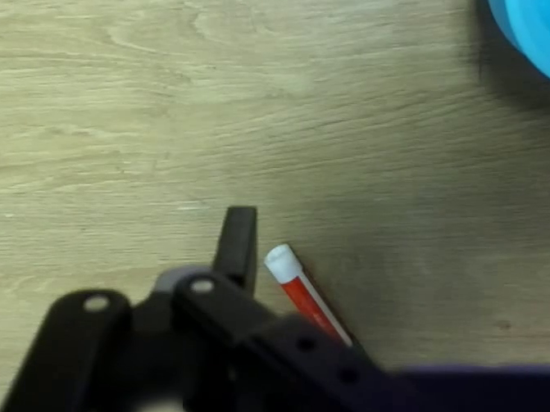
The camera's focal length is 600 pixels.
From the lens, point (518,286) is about 370 mm away.
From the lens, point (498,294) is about 375 mm away.
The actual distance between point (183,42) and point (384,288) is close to 195 mm.
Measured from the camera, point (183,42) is 324 mm away.
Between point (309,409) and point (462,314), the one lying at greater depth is point (462,314).
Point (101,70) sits 336 mm from the camera.
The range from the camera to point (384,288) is 385 mm.
